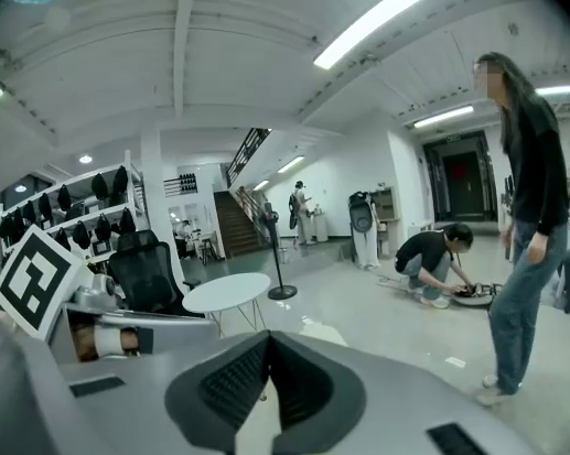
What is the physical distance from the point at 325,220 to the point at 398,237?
70.78 inches

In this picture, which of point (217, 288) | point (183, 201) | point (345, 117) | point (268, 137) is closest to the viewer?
point (217, 288)

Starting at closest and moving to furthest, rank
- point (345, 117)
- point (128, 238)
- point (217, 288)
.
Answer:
1. point (217, 288)
2. point (128, 238)
3. point (345, 117)

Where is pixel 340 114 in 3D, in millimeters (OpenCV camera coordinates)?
(1075, -2218, 2919)

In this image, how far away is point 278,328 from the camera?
136.3cm

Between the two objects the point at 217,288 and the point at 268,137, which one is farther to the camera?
the point at 268,137

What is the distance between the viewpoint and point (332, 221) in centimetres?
426.8

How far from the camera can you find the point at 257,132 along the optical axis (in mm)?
4582

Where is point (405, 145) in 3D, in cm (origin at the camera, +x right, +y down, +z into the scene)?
(268.0, -188.5, 319.7)

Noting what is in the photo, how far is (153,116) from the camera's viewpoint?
1.666 meters

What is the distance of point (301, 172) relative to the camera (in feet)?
16.233

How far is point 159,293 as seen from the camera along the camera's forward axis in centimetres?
107.2

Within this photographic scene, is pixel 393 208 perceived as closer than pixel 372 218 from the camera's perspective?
No

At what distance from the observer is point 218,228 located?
385.4cm

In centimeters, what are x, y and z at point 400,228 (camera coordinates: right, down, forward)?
(215.5, -2.8, 280.0)

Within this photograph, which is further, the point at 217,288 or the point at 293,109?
the point at 293,109

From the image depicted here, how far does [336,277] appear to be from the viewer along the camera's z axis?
7.875ft

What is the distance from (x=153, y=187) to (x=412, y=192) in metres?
4.608

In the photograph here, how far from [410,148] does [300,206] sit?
3084 mm

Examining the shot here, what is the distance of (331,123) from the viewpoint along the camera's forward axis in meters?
3.271

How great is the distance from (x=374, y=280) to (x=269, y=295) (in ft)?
4.694

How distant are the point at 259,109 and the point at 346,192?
8.127ft

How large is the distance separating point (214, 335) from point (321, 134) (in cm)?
439.9
